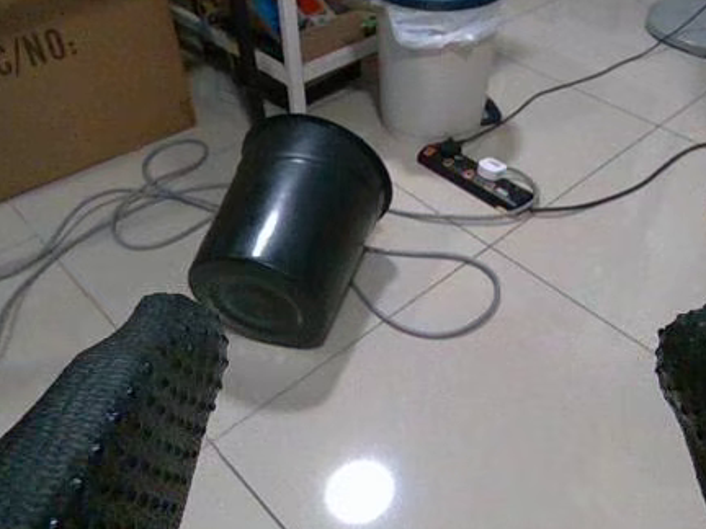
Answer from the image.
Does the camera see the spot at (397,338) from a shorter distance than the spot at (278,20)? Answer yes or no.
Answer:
yes
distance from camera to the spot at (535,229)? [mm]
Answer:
about 1108 millimetres
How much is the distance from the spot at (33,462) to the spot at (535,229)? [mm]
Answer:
about 1102 millimetres
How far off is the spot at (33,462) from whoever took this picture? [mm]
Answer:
about 63 millimetres
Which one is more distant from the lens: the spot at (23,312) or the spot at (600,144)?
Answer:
the spot at (600,144)
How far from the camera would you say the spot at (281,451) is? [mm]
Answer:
about 845 millimetres
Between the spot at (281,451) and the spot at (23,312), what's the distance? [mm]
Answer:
about 479 millimetres
